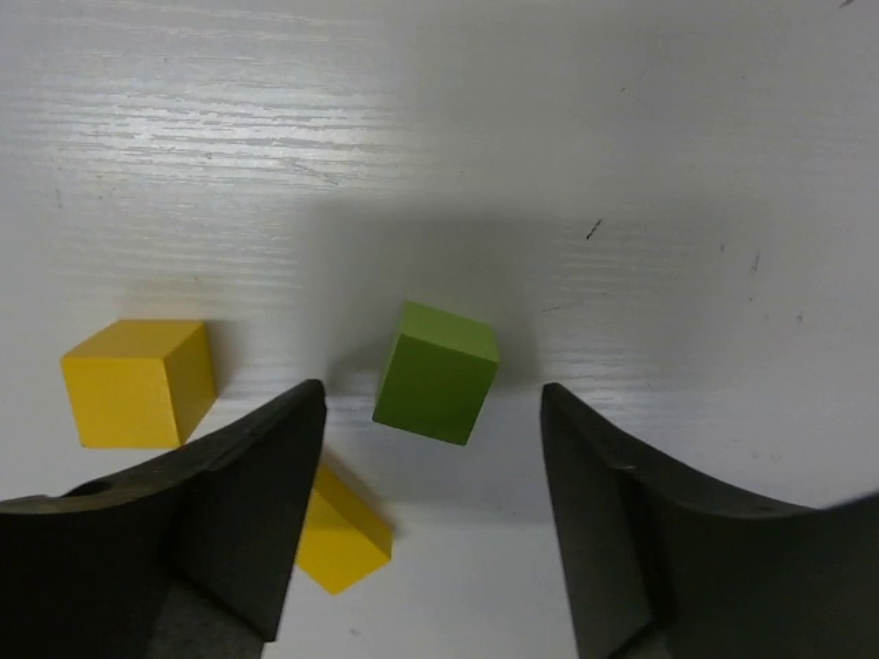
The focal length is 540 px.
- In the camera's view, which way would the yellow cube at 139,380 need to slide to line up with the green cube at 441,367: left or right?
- right
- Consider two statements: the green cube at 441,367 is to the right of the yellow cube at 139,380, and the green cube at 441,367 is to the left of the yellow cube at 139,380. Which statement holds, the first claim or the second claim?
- the first claim
